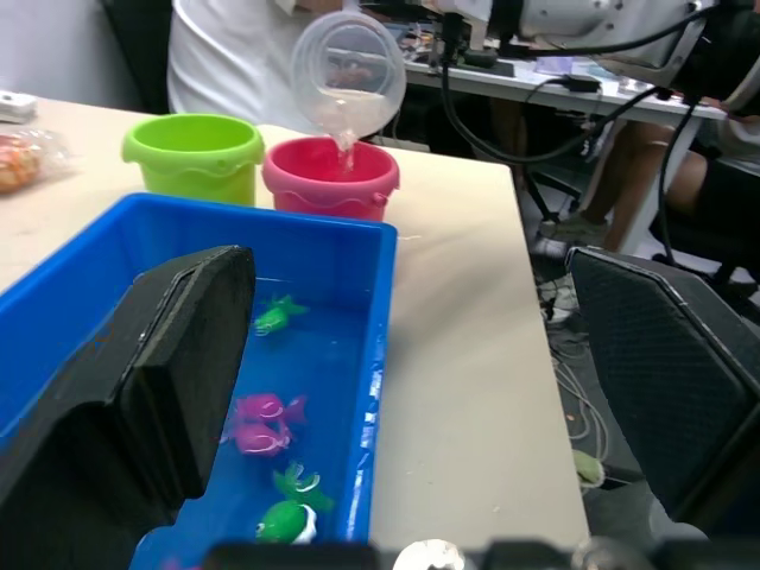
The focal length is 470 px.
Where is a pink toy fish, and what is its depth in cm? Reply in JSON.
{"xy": [265, 406], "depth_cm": 23.6}
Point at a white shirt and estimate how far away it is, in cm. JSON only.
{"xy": [230, 46], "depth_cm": 79.7}
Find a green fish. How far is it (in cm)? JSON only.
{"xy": [280, 309], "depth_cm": 31.8}
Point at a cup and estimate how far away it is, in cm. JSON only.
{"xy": [204, 172], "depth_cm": 35.4}
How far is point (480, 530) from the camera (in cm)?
21.3
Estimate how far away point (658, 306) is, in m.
0.069
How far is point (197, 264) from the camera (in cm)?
7.5
